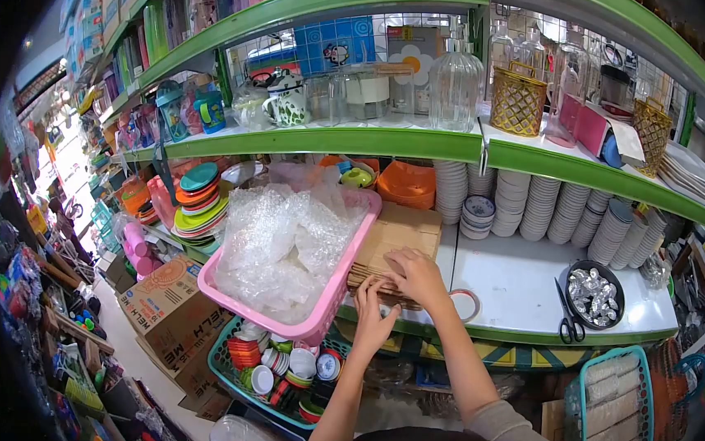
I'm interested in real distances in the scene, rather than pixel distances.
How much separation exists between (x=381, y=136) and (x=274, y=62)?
1.972 feet

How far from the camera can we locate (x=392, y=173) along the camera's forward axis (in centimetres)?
75.3

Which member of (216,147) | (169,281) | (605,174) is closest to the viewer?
(605,174)

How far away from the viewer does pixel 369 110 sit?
16.65 inches

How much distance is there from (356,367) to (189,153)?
24.17 inches

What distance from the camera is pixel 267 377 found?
0.64 m

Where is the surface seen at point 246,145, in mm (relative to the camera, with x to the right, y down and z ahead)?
(-217, -151, 463)

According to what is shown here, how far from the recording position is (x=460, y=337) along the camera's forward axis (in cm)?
36.2

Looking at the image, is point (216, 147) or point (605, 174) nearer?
point (605, 174)

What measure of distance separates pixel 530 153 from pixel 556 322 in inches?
15.96

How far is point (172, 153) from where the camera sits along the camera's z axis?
576 mm

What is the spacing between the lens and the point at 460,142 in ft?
1.06

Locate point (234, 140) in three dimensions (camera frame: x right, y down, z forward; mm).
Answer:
(-256, -169, 479)

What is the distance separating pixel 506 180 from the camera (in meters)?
0.53

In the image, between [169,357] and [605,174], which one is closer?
[605,174]

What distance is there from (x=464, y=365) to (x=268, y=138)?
531 millimetres

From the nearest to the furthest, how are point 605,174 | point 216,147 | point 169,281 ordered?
point 605,174 → point 216,147 → point 169,281

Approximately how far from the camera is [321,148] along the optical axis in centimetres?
41.2

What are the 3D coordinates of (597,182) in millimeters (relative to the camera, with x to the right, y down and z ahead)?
(419, -65, 275)

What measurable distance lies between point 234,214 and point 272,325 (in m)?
0.29

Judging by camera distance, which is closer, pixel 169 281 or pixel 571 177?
pixel 571 177

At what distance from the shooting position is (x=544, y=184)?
1.601 ft

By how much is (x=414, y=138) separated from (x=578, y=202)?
53.3 centimetres
